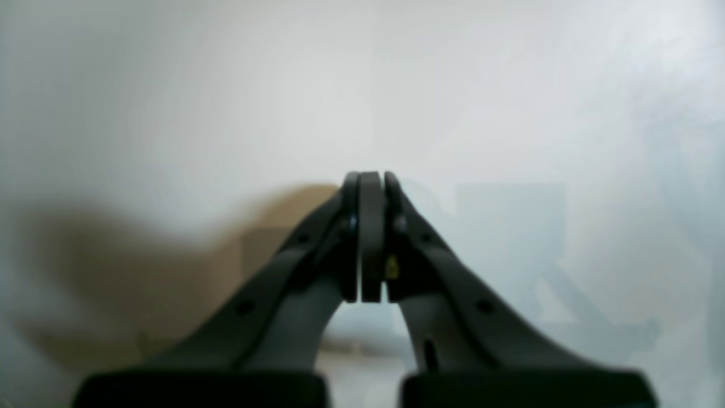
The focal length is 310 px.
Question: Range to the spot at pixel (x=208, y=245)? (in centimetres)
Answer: 16.5 cm.

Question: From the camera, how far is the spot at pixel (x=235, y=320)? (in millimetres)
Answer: 60 mm.

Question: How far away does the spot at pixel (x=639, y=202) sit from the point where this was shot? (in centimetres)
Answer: 13.7 cm.

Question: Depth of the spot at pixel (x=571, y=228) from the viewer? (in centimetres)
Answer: 14.3 cm.

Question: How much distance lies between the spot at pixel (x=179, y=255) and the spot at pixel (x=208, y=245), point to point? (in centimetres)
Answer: 1.8 cm.

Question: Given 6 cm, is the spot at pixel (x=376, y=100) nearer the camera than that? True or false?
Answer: False.

